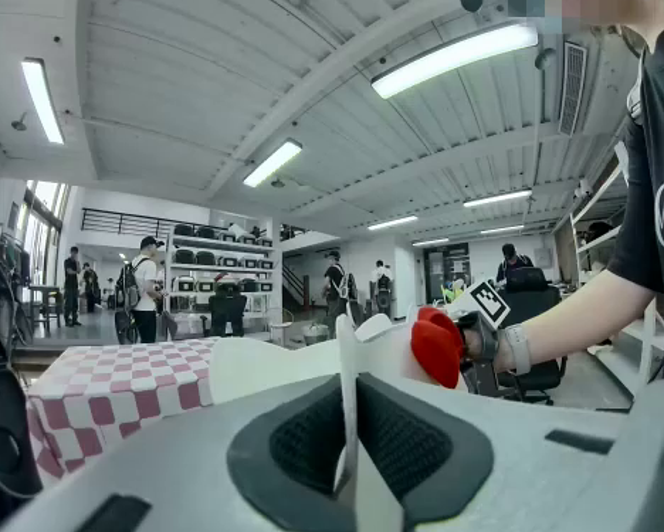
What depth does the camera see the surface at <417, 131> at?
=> 216.7 cm
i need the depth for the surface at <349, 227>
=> 516.5 cm
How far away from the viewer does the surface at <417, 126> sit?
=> 209.2 cm
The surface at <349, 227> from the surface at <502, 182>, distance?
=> 342.0 cm
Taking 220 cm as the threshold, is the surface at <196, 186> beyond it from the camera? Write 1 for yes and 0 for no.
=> 1
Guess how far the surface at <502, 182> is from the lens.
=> 304.9 cm
